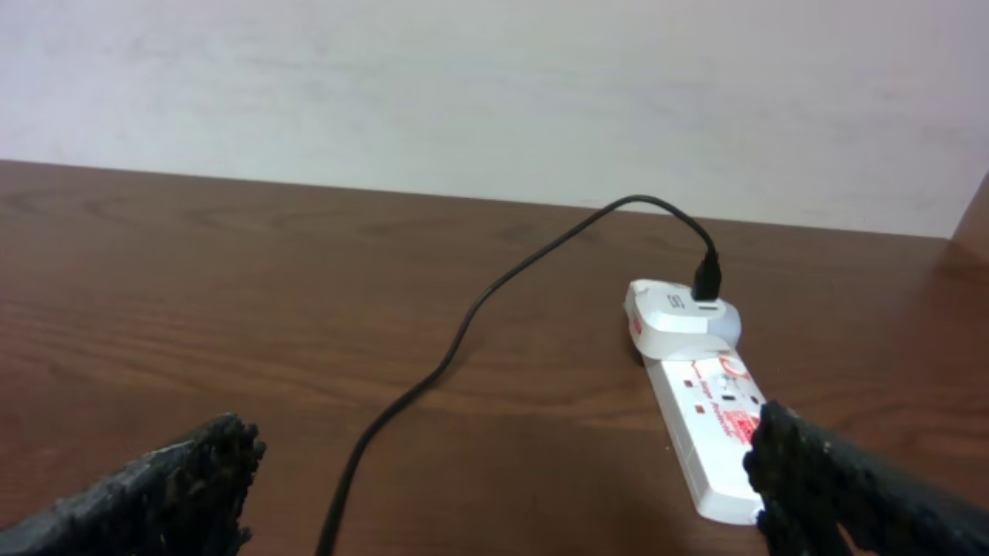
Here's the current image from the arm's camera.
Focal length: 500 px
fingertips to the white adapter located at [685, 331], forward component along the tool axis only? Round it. roughly 8 inches
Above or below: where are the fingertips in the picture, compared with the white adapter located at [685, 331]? below
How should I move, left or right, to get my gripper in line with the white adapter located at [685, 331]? right
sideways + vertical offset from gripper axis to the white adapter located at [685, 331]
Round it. 5 inches right, 4 inches down
